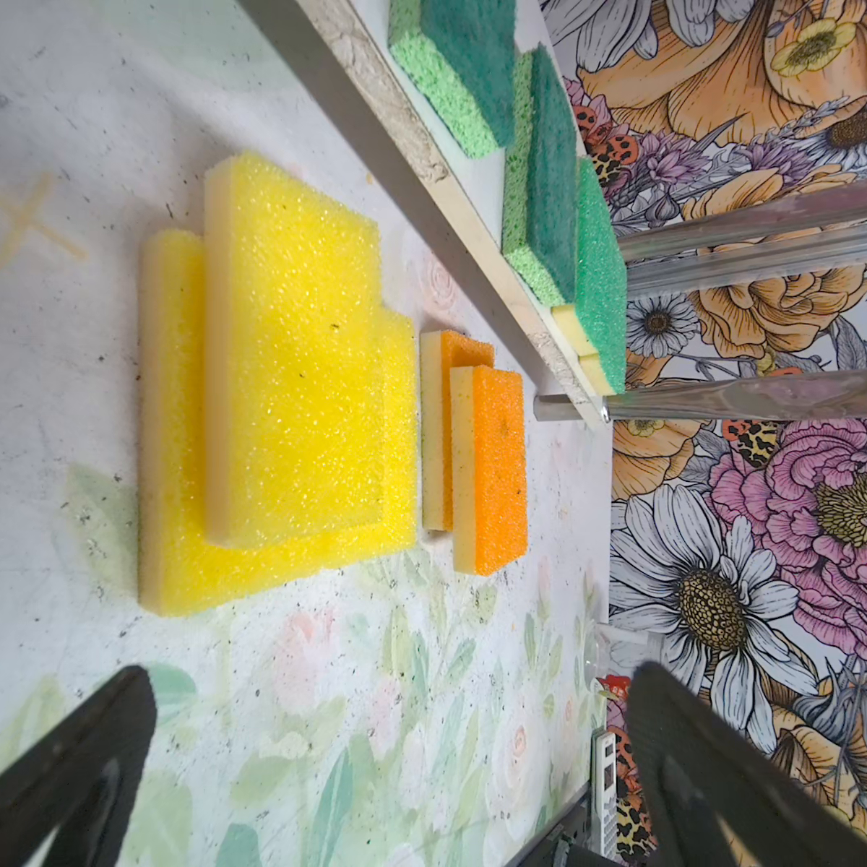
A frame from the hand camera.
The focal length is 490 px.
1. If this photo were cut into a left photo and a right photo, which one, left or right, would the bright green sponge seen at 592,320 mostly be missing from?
Left.
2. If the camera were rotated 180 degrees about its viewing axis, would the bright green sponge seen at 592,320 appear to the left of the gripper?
Yes.
